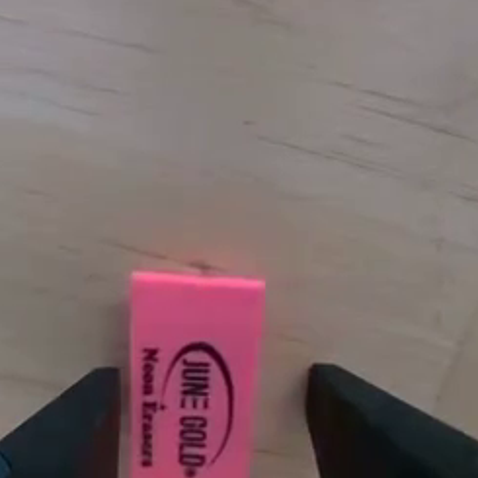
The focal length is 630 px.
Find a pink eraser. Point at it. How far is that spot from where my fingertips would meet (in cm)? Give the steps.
Where the fingertips would meet: pixel (226, 392), depth ≈ 10.9 cm
Pink eraser: pixel (198, 315), depth ≈ 9.3 cm
Forward = object depth − fingertip depth = 9.3 − 10.9 = -1.6 cm
Right of the fingertips ≈ -0.6 cm
Down from the fingertips ≈ -1.4 cm
Distance = √(forward² + right² + down²) = √((-1.6)² + (-0.6)² + (-1.4)²) = 2.2 cm
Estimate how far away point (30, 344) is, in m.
0.10
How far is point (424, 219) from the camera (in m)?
0.09
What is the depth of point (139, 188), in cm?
9.5
